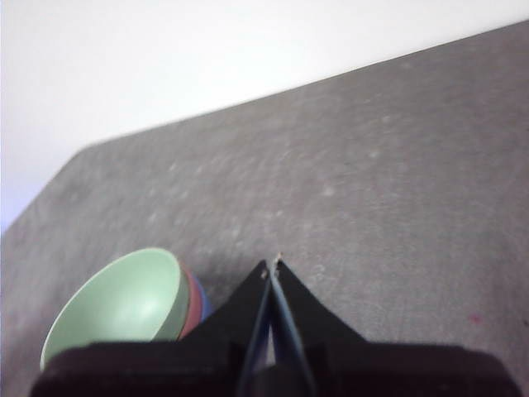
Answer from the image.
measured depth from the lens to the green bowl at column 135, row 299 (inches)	17.2
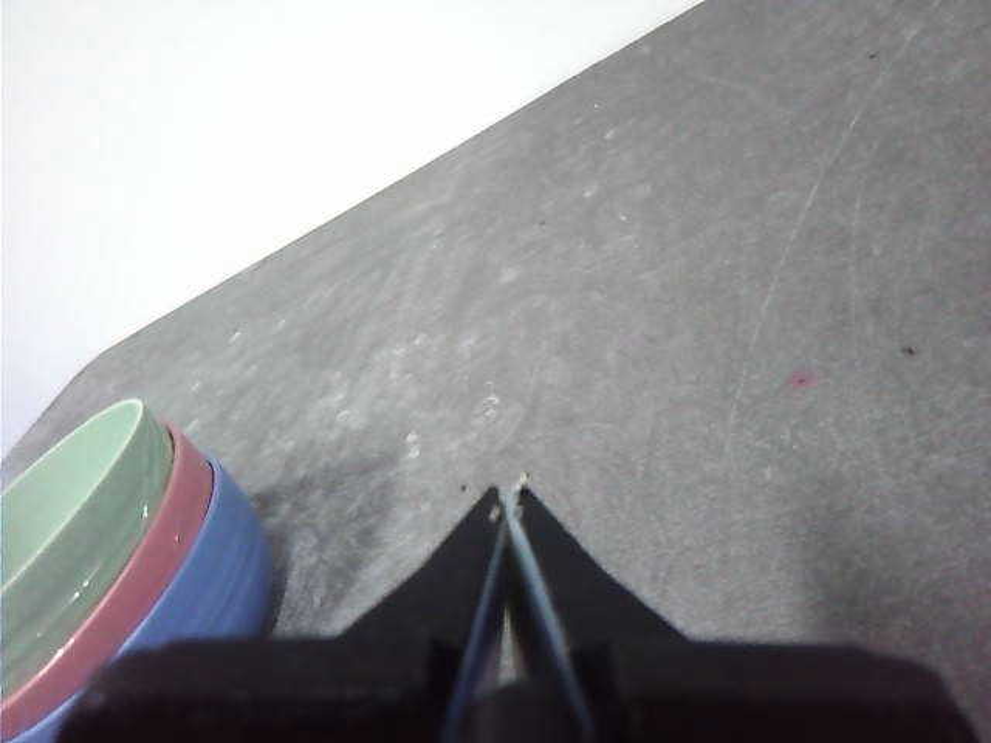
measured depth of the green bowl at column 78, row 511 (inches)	10.0
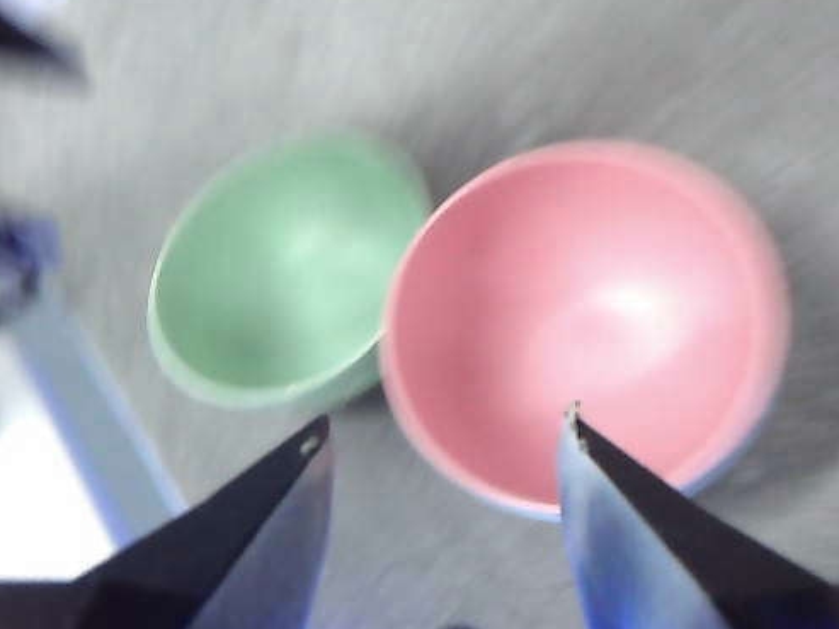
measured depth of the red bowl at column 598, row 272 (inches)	14.6
